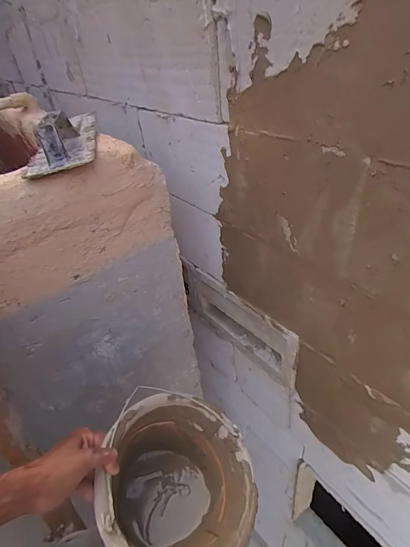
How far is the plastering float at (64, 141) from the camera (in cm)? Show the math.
Edges: (22, 177), (93, 113)
Physical size ≈ 16.8 cm
Size in pixels = √((93 - 22)² + (177 - 113)²) = 96 px
Focal length ≈ 330 px
Distance from the camera = focal length × physical size / size in pixels = 330 × 16.8 / 96 = 57.8 cm
